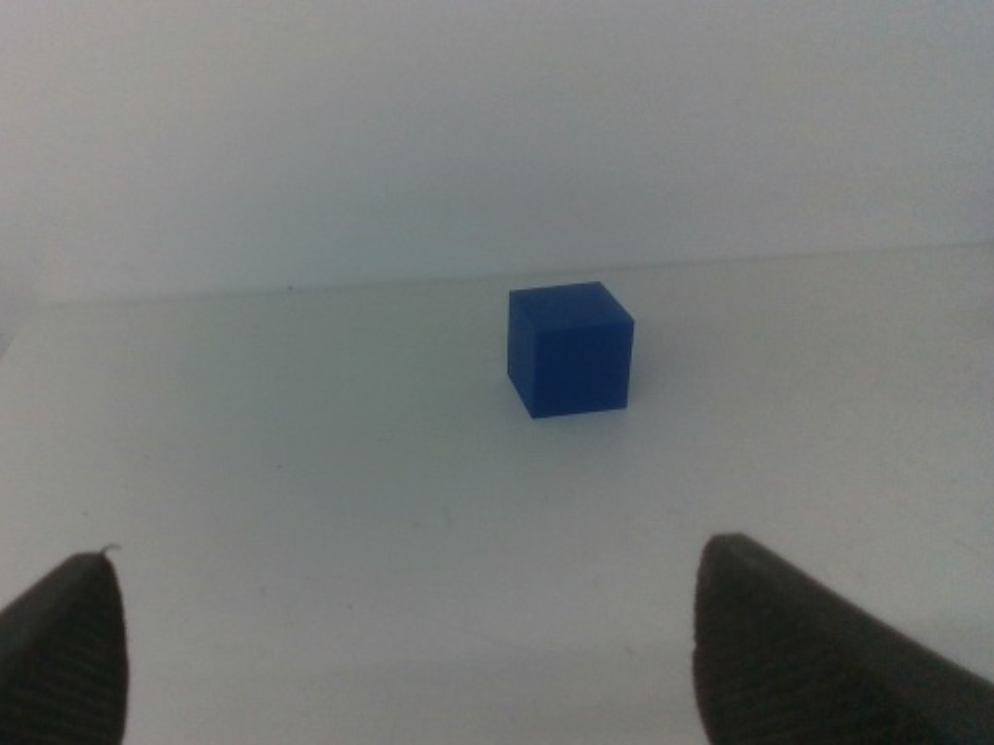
How far left/right must the TCP travel to sit in line with the blue cube, in mm? 90mm to the right
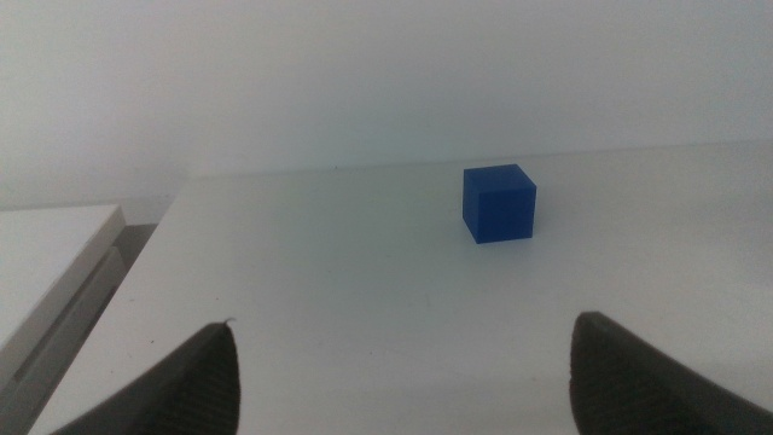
How far left/right must the TCP travel to sit in line with the blue cube, in mm? 91mm to the right
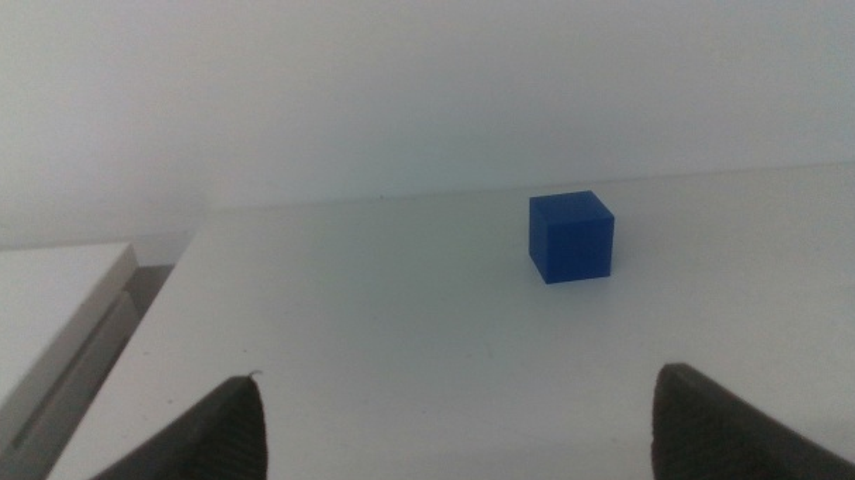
How far left/right must the TCP travel to sit in line with the blue cube, in mm? 92mm to the right
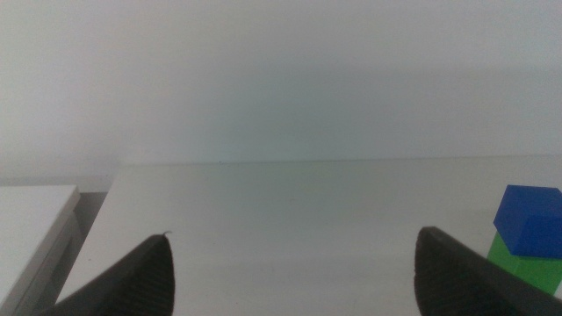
How far left/right must the TCP travel to sit in line with the blue cube, in mm? 224mm to the right
